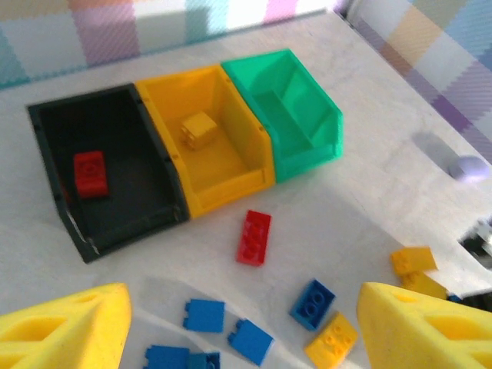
Looking from the gripper camera, is the long red brick at (254, 237) or the square red brick at (91, 173) the one farther from the fingertips?
square red brick
in the frame, does the long red brick at (254, 237) sit left or right of the black bin at (131, 204)?
right
If the gripper moves 0.1 meters straight forward, do its fingertips undershoot the position level with the black bin at (131, 204)?
yes
